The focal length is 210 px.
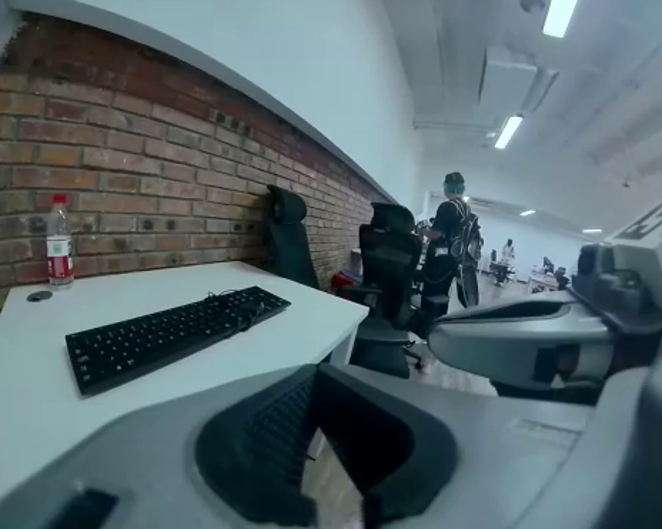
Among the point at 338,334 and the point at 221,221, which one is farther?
the point at 221,221

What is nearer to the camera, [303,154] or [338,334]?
[338,334]

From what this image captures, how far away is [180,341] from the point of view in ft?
0.925

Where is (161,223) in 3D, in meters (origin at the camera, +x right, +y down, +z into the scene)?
(-0.537, -0.133, 0.564)

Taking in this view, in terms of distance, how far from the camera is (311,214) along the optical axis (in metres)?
1.347

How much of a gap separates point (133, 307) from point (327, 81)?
122.5 centimetres

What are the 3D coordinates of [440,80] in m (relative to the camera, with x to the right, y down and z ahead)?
(1.391, -2.242, 2.047)

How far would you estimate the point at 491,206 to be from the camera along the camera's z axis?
13.163 feet

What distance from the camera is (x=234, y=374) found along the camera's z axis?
0.279m

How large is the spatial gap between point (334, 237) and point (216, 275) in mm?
1179

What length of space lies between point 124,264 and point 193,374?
1.647ft

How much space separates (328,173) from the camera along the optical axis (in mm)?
1414

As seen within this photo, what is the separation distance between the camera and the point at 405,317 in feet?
4.383

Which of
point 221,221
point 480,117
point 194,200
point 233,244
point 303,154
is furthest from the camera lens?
point 480,117

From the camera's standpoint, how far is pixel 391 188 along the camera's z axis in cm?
248.1

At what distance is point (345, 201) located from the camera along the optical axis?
5.821 ft

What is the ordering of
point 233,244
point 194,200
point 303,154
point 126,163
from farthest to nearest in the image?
point 303,154, point 233,244, point 194,200, point 126,163

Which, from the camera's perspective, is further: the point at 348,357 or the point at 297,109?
the point at 297,109

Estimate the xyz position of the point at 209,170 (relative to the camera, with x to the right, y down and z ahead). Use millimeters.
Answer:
(-434, -343, 668)

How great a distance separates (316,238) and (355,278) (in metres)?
0.603

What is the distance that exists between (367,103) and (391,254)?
1.125 meters

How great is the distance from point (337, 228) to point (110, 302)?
1559mm

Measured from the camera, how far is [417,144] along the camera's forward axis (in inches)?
138.55
